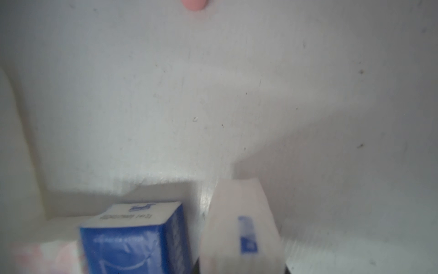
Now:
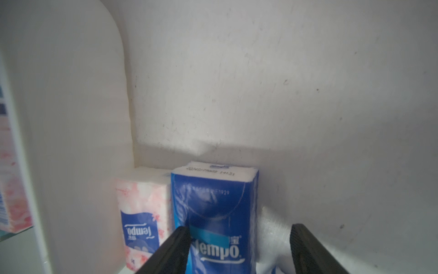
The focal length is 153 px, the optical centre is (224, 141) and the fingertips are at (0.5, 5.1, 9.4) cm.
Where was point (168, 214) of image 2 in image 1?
[83, 271]
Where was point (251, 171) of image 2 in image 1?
[172, 208]
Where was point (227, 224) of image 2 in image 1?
[145, 270]
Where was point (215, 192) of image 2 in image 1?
[129, 240]
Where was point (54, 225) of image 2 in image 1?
out of view
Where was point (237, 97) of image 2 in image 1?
[152, 135]
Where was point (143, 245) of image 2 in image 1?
out of view
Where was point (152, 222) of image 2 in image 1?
out of view
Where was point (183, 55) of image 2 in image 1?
[89, 95]
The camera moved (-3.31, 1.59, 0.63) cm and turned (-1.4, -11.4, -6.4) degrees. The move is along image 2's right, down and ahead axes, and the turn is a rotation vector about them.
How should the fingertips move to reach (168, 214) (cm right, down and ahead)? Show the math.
Match in image 1: (83, 271)
Lens distortion: small
Corrected for the turn = (83, 271) rotated by (1.4, 11.4, 6.4) degrees = (122, 234)
Disparity in x = 122 - 168 = -46 px
Pixels from centre = 122 - 224 = -102 px
Depth = (focal length · move right - pixels from centre · move ahead) / disparity = (153 · (-3.31) - (-102) · 0.63) / (-46) = (-506.43 - (-64.26)) / (-46) = -442.17 / (-46) = 9.6 cm
Right of the camera ≈ -3.6 cm
Down from the camera ≈ 4.3 cm
Offset = (right, down, depth) - fingertips = (-3.6, 4.3, 9.6) - (0.5, 5.1, 9.4) = (-4.1, -0.8, 0.2) cm
If I closed now, would that point be between the fingertips? maybe
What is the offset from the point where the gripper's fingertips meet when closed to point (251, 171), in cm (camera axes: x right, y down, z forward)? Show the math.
Match in image 1: (172, 208)
Lens distortion: small
Corrected for the turn = (172, 208) rotated by (1.4, 11.4, 6.4) degrees = (198, 196)
Disparity in x = 198 - 251 = -53 px
Pixels from centre = 198 - 224 = -26 px
Depth = (focal length · move right - pixels from centre · move ahead) / disparity = (153 · (-3.31) - (-26) · 0.63) / (-53) = (-506.43 - (-16.38)) / (-53) = -490.05 / (-53) = 9.2 cm
Right of the camera = (x - centre x) · depth / focal length = (251 - 224) · 9.2 / 153 = 1.6 cm
Down from the camera = (y - centre y) · depth / focal length = (171 - 141) · 9.2 / 153 = 1.8 cm
Offset = (right, down, depth) - fingertips = (1.6, 1.8, 9.2) - (0.5, 5.1, 9.4) = (1.1, -3.3, -0.2) cm
If I closed now, would that point be between the fingertips? no
